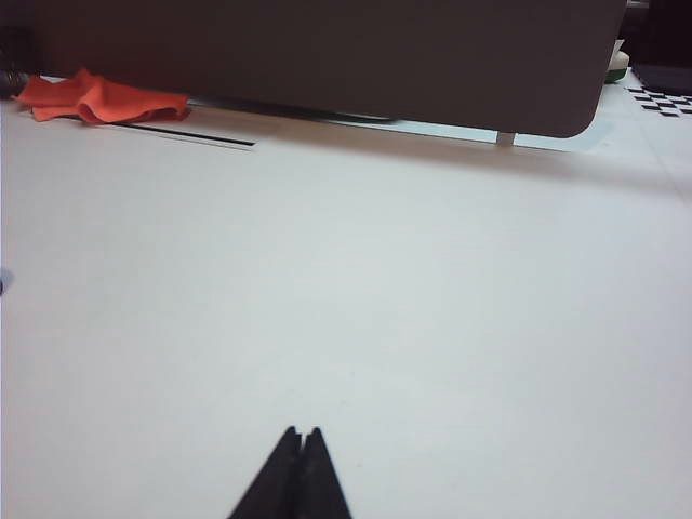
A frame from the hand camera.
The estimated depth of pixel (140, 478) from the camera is 243 millimetres.
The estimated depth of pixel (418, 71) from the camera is 659 millimetres.
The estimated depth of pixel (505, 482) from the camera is 248 millimetres.
